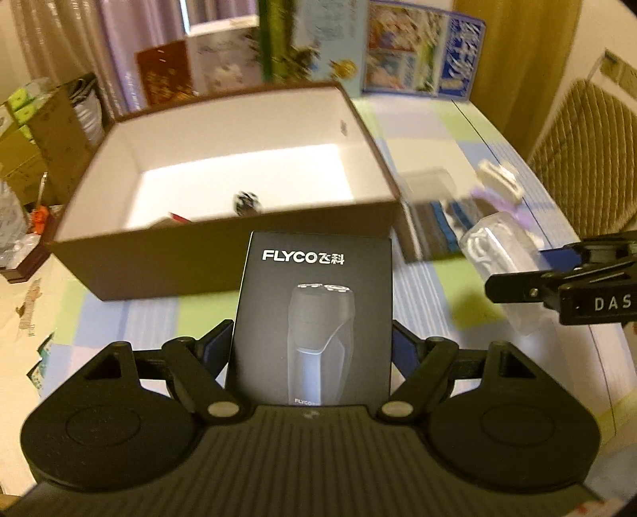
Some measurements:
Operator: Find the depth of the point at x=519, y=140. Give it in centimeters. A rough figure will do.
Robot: The depth is 82 centimeters.
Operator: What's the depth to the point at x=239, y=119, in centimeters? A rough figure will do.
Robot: Depth: 39 centimeters.
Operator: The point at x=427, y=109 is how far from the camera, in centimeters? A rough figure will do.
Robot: Looks like 56 centimeters.
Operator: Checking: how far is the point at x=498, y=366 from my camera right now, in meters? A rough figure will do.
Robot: That's 0.07 meters.
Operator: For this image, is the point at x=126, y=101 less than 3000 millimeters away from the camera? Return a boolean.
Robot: true
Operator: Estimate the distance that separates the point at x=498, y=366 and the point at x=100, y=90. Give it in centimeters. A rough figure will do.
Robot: Close to 174 centimeters.
